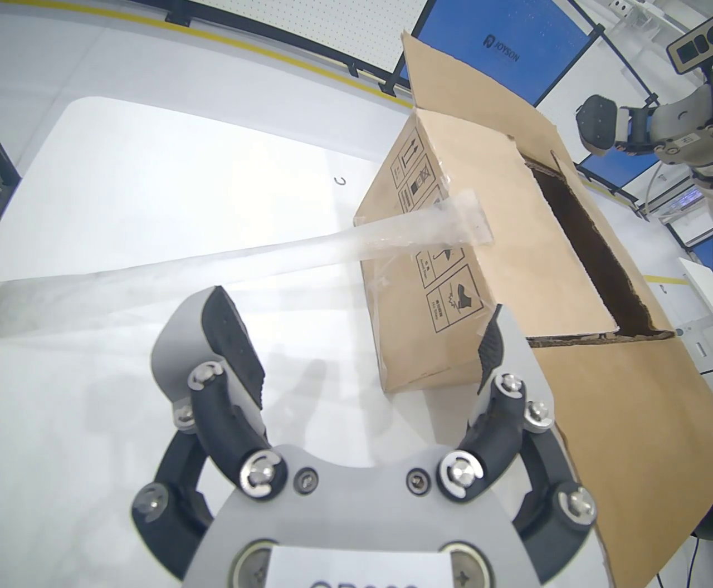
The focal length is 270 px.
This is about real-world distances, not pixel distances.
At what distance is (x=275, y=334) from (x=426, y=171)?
8.00 inches

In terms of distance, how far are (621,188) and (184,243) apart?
216.49 inches

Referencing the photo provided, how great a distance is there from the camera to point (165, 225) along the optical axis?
265 mm

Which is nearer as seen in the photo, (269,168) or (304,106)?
(269,168)

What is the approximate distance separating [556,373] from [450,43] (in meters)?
2.780

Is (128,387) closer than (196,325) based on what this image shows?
No

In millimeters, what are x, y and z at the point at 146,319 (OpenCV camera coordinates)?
(-184, 21, 220)

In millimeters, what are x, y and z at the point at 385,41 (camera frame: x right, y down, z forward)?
(174, -1898, 1891)

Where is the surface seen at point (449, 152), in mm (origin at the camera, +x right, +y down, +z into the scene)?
(73, -119, 219)

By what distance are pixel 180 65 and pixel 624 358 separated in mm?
2061

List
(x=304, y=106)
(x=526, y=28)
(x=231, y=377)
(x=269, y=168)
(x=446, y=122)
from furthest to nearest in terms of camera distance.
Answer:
(x=526, y=28)
(x=304, y=106)
(x=269, y=168)
(x=446, y=122)
(x=231, y=377)

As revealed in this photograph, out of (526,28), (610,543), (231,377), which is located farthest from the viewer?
(526,28)

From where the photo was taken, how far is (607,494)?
114mm

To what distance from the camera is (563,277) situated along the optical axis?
0.196m

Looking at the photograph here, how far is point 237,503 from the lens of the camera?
0.055 m

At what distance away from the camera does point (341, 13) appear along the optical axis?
5.533 feet

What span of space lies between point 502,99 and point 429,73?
125 mm

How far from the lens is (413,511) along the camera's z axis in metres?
0.053

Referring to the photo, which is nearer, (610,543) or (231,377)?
(231,377)

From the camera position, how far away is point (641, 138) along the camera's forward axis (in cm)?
22.9

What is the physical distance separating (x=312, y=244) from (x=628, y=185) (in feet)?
18.271

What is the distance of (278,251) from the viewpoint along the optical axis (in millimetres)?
181

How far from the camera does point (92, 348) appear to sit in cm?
19.5
